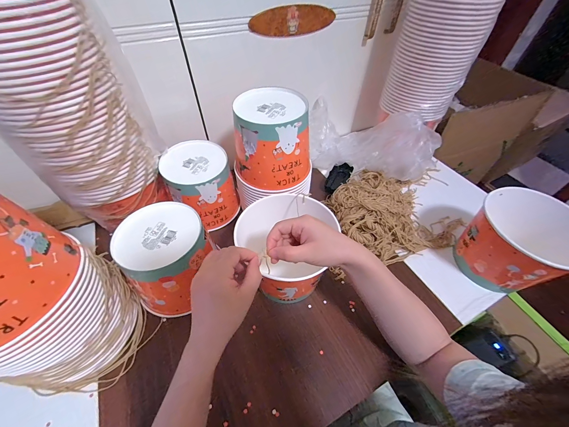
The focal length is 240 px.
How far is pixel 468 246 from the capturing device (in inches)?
18.46

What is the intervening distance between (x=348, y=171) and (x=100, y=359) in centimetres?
64.0

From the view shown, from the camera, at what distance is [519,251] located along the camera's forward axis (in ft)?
1.240

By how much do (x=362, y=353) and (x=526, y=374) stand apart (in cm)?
44.0

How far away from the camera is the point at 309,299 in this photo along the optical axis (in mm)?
447

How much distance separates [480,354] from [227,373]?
0.595 metres

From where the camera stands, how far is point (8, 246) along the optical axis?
232 millimetres

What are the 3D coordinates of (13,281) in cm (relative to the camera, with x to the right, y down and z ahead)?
(-26.6, 6.7, 23.6)

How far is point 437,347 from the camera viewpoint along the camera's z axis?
0.328 m

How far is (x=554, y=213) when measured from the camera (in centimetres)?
43.3

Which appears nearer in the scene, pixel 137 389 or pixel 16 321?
pixel 16 321

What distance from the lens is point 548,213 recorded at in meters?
0.436

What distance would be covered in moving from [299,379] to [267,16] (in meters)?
0.653

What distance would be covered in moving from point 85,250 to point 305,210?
328 millimetres

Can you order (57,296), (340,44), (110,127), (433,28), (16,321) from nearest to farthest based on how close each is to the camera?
(16,321) → (57,296) → (110,127) → (433,28) → (340,44)

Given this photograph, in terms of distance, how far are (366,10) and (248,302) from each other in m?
0.675

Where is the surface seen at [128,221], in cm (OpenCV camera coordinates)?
(-25.7, 1.4, 39.8)

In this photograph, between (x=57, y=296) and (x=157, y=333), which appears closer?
(x=57, y=296)

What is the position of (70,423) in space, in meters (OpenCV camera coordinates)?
(-0.294, 0.289, 0.331)

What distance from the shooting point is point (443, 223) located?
58.2cm

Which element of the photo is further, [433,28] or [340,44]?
[340,44]

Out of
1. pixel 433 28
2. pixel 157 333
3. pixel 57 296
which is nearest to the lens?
pixel 57 296

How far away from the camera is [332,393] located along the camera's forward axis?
356 millimetres
